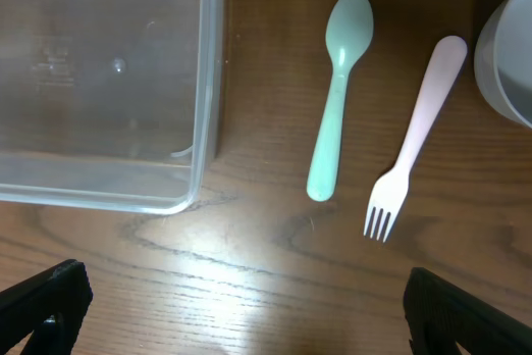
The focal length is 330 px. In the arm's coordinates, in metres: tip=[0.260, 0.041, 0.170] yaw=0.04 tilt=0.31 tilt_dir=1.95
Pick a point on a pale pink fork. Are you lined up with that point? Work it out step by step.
Pale pink fork: pixel (449, 54)
Going straight down, the gripper lands at: (266, 183)
Gap right in the picture ≈ 0.132 m
Gap up in the picture ≈ 0.099 m
Picture right, in the arm's axes = (cos(yaw), sin(yaw)) = (cos(0.04), sin(0.04)) = (0.999, 0.040)
Picture up, in the arm's axes = (-sin(yaw), cos(yaw)) = (-0.040, 0.999)
Move = gap right * picture right + gap up * picture up = 0.132 * (0.999, 0.040) + 0.099 * (-0.040, 0.999) = (0.128, 0.104) m
New position = tip + move = (0.260, 0.041) + (0.128, 0.104) = (0.388, 0.145) m
Length of the move = sqrt(0.128^2 + 0.104^2) = 0.165 m
Lined up (within 0.02 m)? 0.165 >= 0.02, so no
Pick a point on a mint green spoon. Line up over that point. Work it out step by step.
Mint green spoon: pixel (350, 32)
Going straight down, the gripper lands at: (266, 183)
Gap right in the picture ≈ 0.061 m
Gap up in the picture ≈ 0.116 m
Picture right, in the arm's axes = (cos(yaw), sin(yaw)) = (cos(0.04), sin(0.04)) = (0.999, 0.040)
Picture up, in the arm's axes = (-sin(yaw), cos(yaw)) = (-0.040, 0.999)
Move = gap right * picture right + gap up * picture up = 0.061 * (0.999, 0.040) + 0.116 * (-0.040, 0.999) = (0.056, 0.118) m
New position = tip + move = (0.260, 0.041) + (0.056, 0.118) = (0.316, 0.159) m
Length of the move = sqrt(0.056^2 + 0.118^2) = 0.131 m
Lined up to begin with (within 0.02 m)? 0.131 >= 0.02, so no
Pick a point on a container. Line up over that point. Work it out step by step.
Container: pixel (68, 88)
Going straight down, the gripper lands at: (266, 183)
Gap right in the picture ≈ -0.169 m
Gap up in the picture ≈ 0.079 m
Picture right, in the arm's axes = (cos(yaw), sin(yaw)) = (cos(0.04), sin(0.04)) = (0.999, 0.040)
Picture up, in the arm's axes = (-sin(yaw), cos(yaw)) = (-0.040, 0.999)
Move = gap right * picture right + gap up * picture up = -0.169 * (0.999, 0.040) + 0.079 * (-0.040, 0.999) = (-0.172, 0.072) m
New position = tip + move = (0.260, 0.041) + (-0.172, 0.072) = (0.088, 0.113) m
Length of the move = sqrt((-0.172)^2 + 0.072^2) = 0.186 m
Lined up to begin with (within 0.02 m)? 0.186 >= 0.02, so no
